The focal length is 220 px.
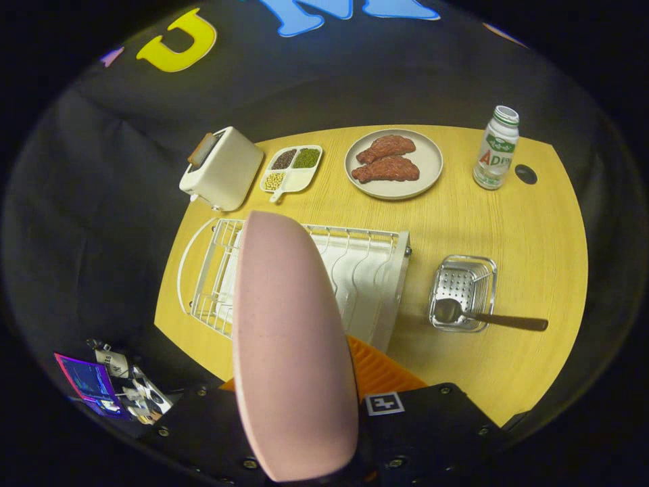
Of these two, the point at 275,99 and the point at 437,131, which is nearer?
the point at 437,131

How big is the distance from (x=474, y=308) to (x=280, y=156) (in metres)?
0.59

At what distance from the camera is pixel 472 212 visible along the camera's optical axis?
317 millimetres

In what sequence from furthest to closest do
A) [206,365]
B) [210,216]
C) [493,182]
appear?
[210,216] → [206,365] → [493,182]

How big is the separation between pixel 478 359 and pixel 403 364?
0.12m

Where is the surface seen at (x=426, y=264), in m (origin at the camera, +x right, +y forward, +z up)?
(0.161, 0.324, -0.036)

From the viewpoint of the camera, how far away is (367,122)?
1.638 feet

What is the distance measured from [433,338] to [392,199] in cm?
28.1

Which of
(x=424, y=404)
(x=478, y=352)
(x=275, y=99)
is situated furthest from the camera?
(x=275, y=99)

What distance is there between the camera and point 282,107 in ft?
1.66

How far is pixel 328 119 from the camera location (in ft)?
1.71

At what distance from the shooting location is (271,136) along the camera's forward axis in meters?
0.63

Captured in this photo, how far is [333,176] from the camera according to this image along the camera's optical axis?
465 millimetres

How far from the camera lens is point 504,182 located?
30.2cm

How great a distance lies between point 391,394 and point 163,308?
0.78 metres

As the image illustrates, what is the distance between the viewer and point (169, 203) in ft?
2.85

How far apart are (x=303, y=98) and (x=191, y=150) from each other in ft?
1.97

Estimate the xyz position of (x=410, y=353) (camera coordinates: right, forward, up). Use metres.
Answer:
(0.131, 0.281, -0.191)

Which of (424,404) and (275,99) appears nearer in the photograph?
(424,404)

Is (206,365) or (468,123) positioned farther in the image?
(206,365)

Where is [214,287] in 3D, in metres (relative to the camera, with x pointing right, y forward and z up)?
(-0.253, 0.457, -0.115)

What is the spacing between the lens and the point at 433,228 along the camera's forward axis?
33.9 cm

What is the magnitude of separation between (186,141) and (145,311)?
927 millimetres
